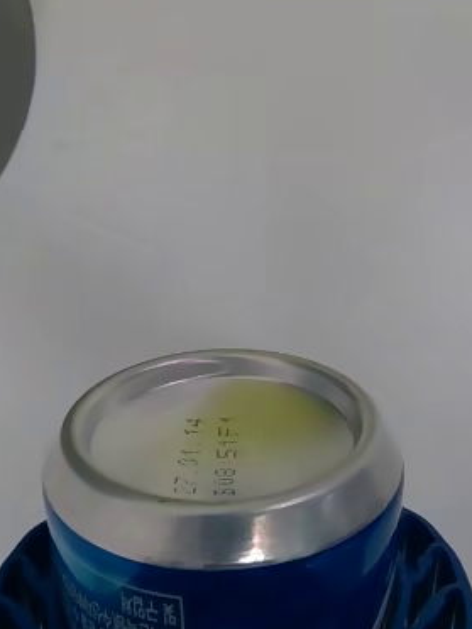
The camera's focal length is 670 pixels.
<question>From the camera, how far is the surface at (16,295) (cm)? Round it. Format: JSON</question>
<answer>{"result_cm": 26}</answer>
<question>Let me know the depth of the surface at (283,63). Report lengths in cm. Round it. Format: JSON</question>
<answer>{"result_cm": 24}</answer>
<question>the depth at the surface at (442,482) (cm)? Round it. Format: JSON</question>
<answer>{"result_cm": 22}</answer>
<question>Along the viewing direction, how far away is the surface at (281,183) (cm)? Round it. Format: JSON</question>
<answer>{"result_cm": 24}</answer>
